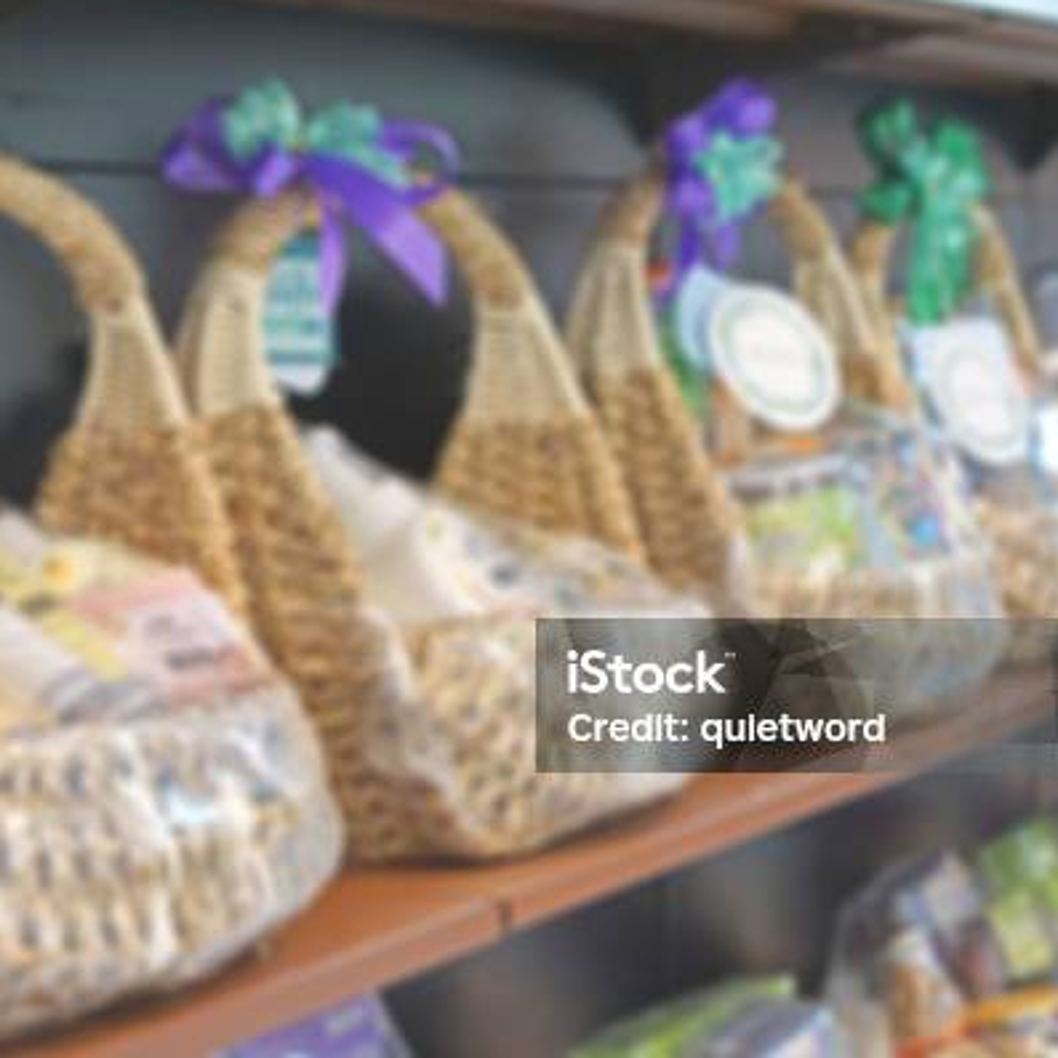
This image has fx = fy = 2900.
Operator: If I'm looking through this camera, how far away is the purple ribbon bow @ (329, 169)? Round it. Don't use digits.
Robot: One hundred fifty-three centimetres
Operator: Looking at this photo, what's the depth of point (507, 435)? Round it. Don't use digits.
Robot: One hundred sixty-seven centimetres
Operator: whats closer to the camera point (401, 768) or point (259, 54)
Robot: Point (401, 768)
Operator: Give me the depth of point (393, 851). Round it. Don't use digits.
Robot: One hundred fifty centimetres
